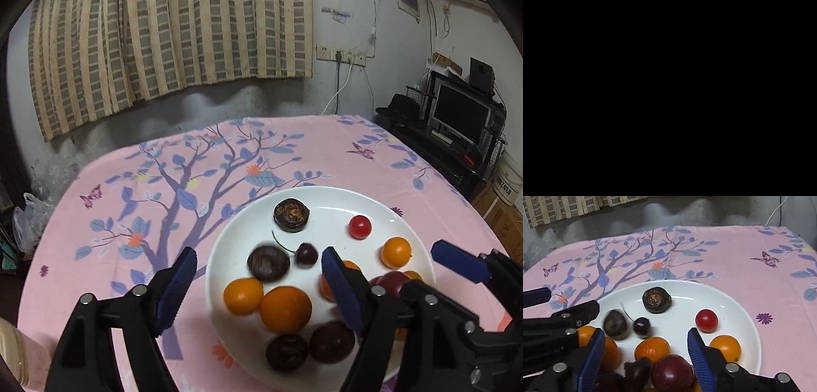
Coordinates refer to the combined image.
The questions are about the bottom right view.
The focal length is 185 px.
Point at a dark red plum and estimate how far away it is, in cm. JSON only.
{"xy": [673, 374], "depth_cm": 13.8}
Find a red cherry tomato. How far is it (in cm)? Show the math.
Location: (706, 320)
Endpoints: (706, 308), (706, 333)
Size in pixels = 333 - 308 = 25 px
Actual size ~ 3.2 cm
Distance from the camera = focal length * actual size / size in pixels = 185 * 3.2 / 25 = 23.7 cm
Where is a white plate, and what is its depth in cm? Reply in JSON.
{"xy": [744, 318], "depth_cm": 21.1}
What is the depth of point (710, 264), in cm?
38.8
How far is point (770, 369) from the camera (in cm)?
16.4
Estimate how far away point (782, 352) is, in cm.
17.5
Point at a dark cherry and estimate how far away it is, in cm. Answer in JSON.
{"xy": [642, 327], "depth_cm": 24.2}
